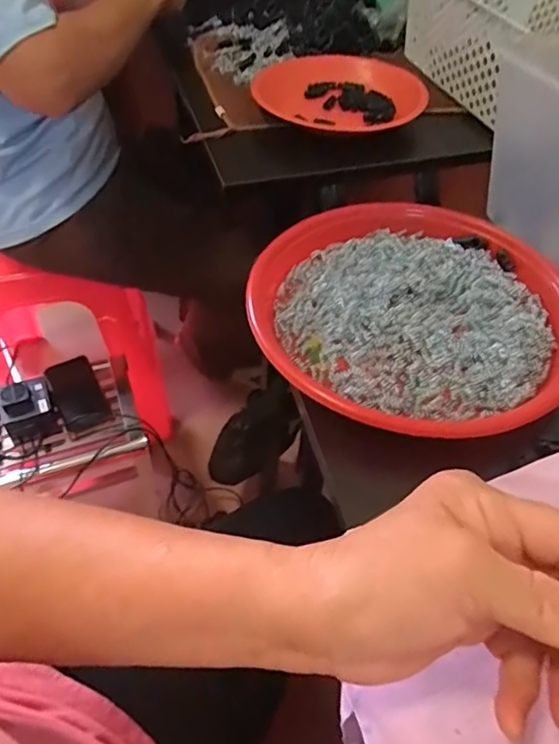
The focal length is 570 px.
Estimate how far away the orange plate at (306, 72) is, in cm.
66.3
